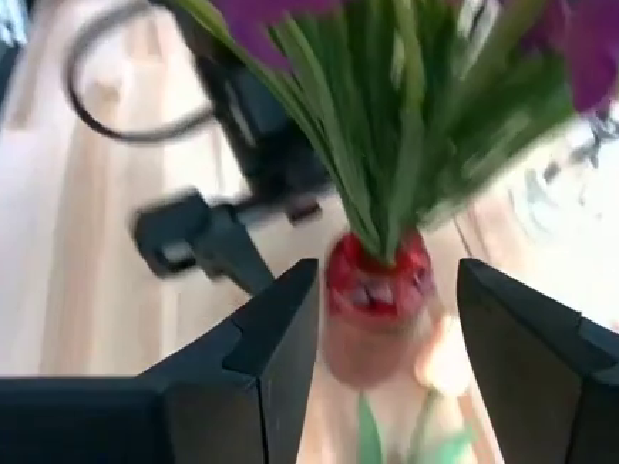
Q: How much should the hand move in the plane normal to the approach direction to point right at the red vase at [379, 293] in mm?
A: left by 1, then down by 47
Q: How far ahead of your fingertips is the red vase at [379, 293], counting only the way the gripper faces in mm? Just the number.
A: 72
